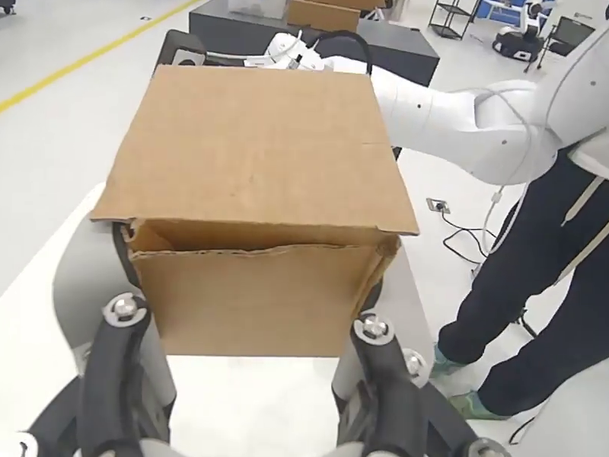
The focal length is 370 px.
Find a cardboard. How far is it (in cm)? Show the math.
Location: (259, 190)
Opposite edges: (95, 207), (414, 217)
Size in pixels = sqrt((414 - 95)**2 + (217 - 207)**2) = 319 px
Real size ~ 8.4 cm
Depth = focal length * real size / size in pixels = 370 * 8.4 / 319 = 9.7 cm
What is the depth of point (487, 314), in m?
1.037
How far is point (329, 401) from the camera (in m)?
0.477
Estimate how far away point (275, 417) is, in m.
0.454
